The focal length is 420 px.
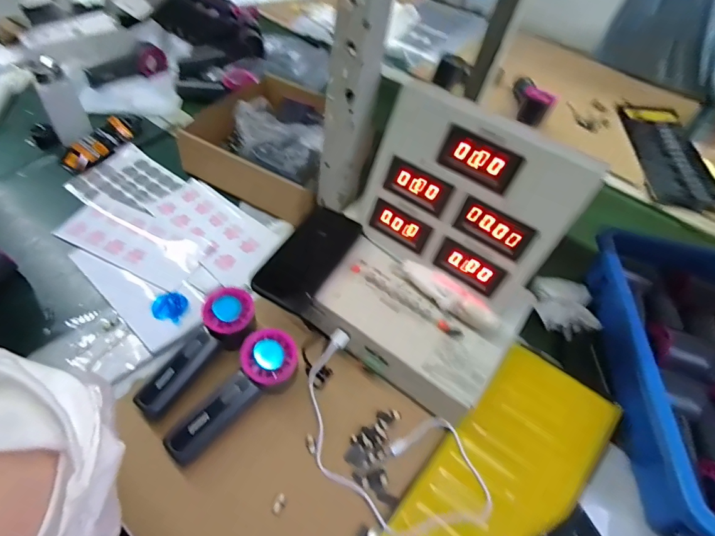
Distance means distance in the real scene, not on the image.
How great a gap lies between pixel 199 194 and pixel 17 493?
1.699ft

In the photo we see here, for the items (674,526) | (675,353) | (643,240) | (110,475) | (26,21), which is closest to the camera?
(110,475)

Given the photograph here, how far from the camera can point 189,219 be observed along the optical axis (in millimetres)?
582

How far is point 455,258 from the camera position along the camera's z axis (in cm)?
49.7

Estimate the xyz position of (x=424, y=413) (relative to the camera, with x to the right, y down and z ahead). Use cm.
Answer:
(6.9, 15.7, 45.8)

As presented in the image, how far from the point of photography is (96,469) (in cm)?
17.8

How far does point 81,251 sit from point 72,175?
0.16 metres

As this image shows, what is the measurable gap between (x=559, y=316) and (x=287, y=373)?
373mm

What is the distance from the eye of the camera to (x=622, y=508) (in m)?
0.44

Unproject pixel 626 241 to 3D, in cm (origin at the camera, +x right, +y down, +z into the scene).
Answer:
(35.0, -3.5, 59.0)

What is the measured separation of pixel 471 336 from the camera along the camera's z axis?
45.9cm

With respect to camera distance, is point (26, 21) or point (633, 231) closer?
point (633, 231)

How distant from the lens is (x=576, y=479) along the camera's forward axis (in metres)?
0.42

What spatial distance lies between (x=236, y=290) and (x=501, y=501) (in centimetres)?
34.1

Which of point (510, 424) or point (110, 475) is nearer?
point (110, 475)

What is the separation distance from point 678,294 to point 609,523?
0.28 metres

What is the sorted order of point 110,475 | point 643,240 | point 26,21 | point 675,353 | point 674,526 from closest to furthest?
1. point 110,475
2. point 674,526
3. point 675,353
4. point 643,240
5. point 26,21

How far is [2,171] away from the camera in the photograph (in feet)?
1.93

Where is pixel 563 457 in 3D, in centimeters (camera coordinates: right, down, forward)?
(19.8, 18.5, 43.0)

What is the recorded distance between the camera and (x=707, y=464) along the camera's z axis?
0.43 meters

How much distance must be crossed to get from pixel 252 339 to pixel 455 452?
0.24 meters

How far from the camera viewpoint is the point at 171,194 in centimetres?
61.7

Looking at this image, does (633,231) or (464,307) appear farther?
(633,231)
